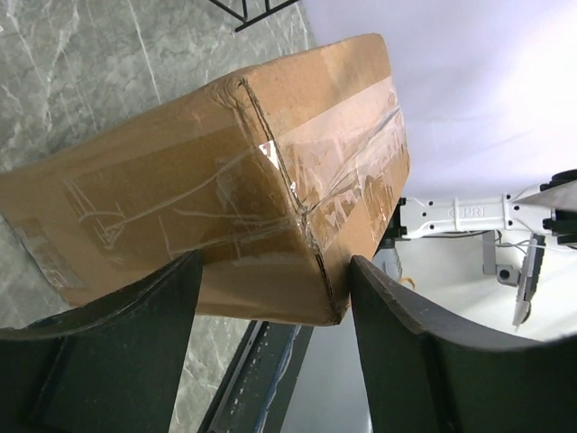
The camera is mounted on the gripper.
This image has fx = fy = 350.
Question: aim check on the box at pixel (x=273, y=170), tolerance 0.8 inches
(yes/no)
Answer: no

Question: What distance is the box at pixel (x=273, y=170) from the camera at?
Answer: Estimated at 4.5 inches.

